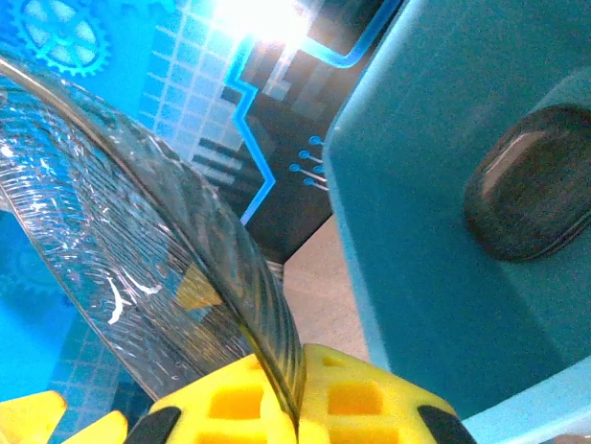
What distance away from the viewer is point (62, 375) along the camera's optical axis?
0.65 meters

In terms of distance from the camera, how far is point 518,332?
28.5 cm

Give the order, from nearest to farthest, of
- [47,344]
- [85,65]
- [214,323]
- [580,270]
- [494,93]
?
[214,323]
[580,270]
[494,93]
[85,65]
[47,344]

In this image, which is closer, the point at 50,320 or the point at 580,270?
the point at 580,270

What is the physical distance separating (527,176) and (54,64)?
63.1cm

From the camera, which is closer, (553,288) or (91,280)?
(91,280)

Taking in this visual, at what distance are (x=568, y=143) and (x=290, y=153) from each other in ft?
1.35

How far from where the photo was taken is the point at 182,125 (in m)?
0.62

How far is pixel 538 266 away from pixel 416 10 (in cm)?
25.2

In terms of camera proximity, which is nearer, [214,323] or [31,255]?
[214,323]

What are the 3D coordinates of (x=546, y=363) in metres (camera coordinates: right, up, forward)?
(0.180, -0.102, 0.266)

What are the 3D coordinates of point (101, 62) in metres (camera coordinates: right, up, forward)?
(-0.280, 0.229, 0.536)

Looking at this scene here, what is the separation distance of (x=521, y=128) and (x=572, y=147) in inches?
2.15

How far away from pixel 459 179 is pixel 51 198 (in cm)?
40.8

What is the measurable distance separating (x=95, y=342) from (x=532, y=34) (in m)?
0.80

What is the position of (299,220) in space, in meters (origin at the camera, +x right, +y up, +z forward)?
(0.008, 0.004, 0.801)

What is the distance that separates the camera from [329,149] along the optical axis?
39.7cm

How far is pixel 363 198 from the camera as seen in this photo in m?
0.35

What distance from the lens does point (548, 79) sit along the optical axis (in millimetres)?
370

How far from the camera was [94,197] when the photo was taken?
0.13m

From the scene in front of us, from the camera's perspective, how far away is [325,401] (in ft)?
0.21

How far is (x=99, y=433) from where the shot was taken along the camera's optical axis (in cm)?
28.8

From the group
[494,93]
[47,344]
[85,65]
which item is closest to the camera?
[494,93]
